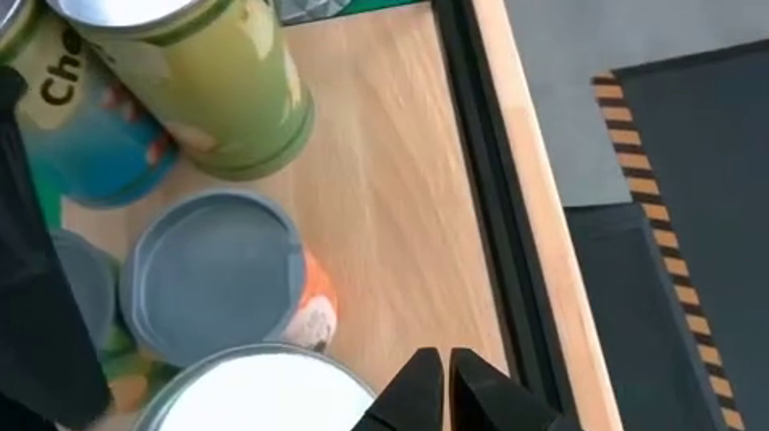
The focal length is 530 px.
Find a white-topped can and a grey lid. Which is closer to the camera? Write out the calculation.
White-topped can: pixel (254, 410), depth ≈ 13.0 cm
Grey lid: pixel (214, 299), depth ≈ 18.5 cm
Depths: 13.0 < 18.5
Closer to the camera: white-topped can
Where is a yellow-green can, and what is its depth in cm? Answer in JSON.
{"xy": [205, 73], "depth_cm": 18.4}
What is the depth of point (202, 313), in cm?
18.4
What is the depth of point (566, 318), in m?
0.259
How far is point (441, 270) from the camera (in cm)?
23.1
